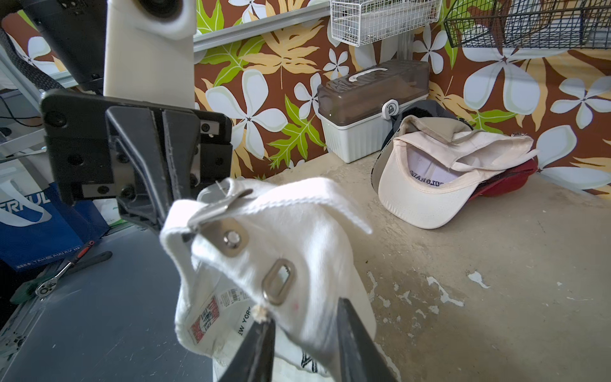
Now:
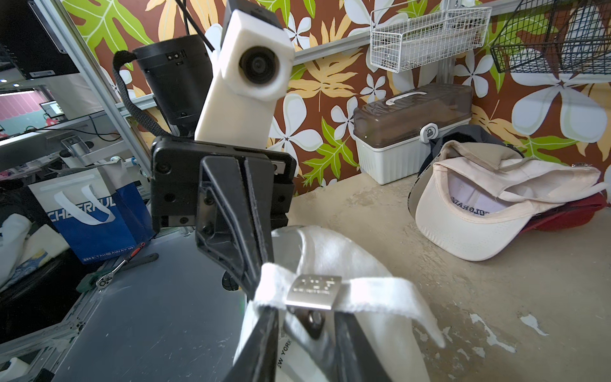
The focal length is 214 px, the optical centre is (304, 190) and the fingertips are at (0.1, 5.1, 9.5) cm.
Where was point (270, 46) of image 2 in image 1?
out of view
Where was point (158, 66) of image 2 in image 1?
[50, 15]
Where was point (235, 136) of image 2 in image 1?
[153, 90]
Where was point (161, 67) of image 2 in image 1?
[54, 17]
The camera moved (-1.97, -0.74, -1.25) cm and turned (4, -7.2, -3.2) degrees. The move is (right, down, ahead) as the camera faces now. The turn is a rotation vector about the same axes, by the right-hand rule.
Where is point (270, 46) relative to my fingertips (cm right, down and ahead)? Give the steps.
Match in image 1: out of view, so can't triangulate
Depth by eye ~ 10.9 cm
Right of the camera ~ -1.7 cm
Down from the camera ~ -6.8 cm
From the fingertips = (right, down, depth) - fingertips = (-1.7, -6.8, 10.9) - (0.1, 5.1, 9.5) = (-1.8, -11.9, 1.4) cm
Is that point where the fingertips would close? no
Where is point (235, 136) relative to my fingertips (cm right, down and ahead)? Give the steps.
Match in image 1: (153, 90)
Lens distortion: small
With the camera's turn undone = (153, 90) rotated by (-4, 7.2, 3.2) degrees = (198, 107)
Parallax in x = 198 - 235 = -37 px
Pixels from centre = 198 - 304 = -106 px
Depth = (focal length * move right - pixels from centre * move ahead) / parallax = (214 * (-1.97) - (-106) * (-1.25)) / (-37) = (-421.58 - 132.5) / (-37) = -554.08 / (-37) = 15.0 cm
Right of the camera ~ -4.8 cm
Down from the camera ~ -3.6 cm
From the fingertips = (right, down, depth) - fingertips = (-4.8, -3.6, 15.0) - (0.1, 5.1, 9.5) = (-4.9, -8.7, 5.5) cm
Is that point where the fingertips would close? no
